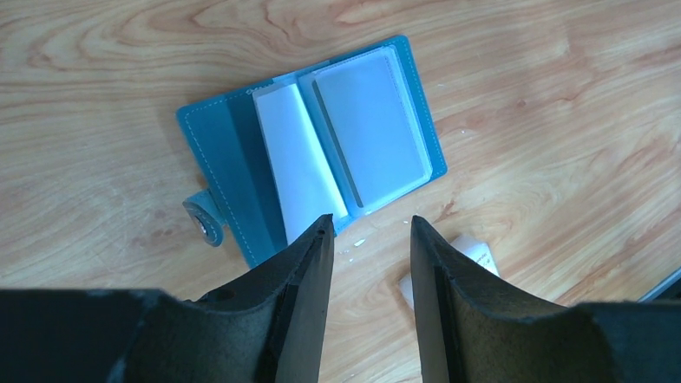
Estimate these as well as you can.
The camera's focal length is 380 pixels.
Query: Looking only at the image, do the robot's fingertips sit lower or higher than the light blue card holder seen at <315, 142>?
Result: lower
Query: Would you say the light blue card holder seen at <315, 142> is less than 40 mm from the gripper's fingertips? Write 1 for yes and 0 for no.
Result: 0
